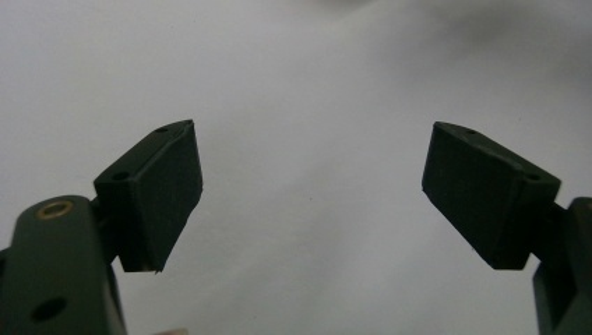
farther from camera: the point at (373,164) than the point at (331,323)?
Yes
Is the point at (384,42) nearer to the point the photo was taken from than the point at (365,292)?
No
farther from camera: the point at (552,272) or the point at (465,62)?
The point at (465,62)
What's the spatial distance between the point at (465,62) and the point at (87,64)? Answer in centimetres.
30.3 cm
Say the depth of the point at (87,64). Answer in centimetres.
22.4 cm
Length of the straight line joining the point at (331,323) and the point at (373,164)? Answer in centimetres.
10.0 cm
Q: distance between the point at (365,292) and the point at (552,272)? Answer in centimetres.
10.5 cm
